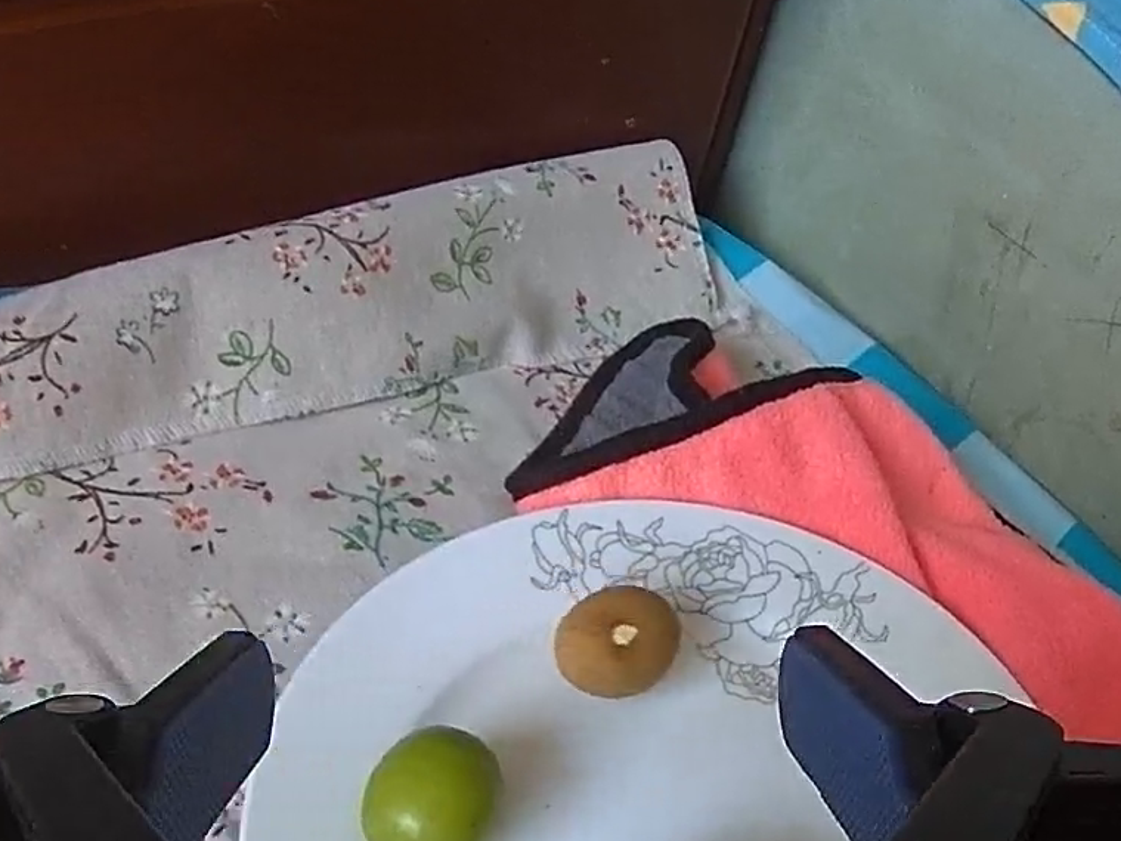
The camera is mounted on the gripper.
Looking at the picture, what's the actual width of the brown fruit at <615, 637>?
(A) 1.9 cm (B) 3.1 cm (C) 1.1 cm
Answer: (B)
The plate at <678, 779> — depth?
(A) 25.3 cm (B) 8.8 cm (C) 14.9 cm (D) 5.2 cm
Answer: (A)
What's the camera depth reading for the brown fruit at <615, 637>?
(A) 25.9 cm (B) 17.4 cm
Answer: (A)
